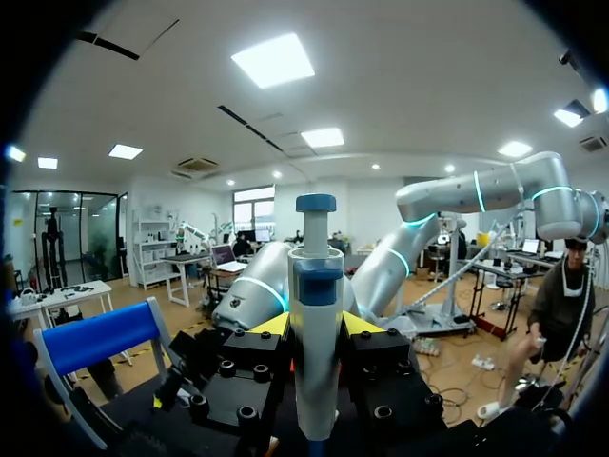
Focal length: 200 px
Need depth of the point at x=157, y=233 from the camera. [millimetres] 3667
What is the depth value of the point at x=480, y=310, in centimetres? 200.2
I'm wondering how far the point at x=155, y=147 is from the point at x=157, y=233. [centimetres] 222.7
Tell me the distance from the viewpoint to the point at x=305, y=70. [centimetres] 134.8
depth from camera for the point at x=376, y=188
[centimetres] 512.6
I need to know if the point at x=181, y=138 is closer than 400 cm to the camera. Yep
